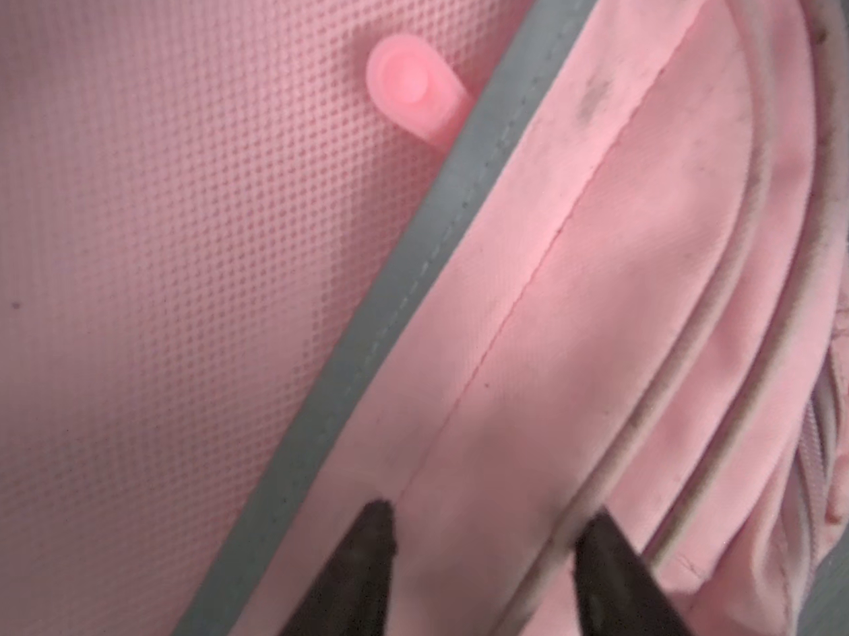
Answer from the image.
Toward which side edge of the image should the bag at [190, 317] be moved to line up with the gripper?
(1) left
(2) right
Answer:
(2)
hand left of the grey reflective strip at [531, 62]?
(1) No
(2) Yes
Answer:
(2)
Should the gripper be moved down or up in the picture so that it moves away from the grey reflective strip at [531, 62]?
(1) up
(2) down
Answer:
(2)
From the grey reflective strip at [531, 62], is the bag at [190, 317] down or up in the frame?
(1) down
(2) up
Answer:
(1)
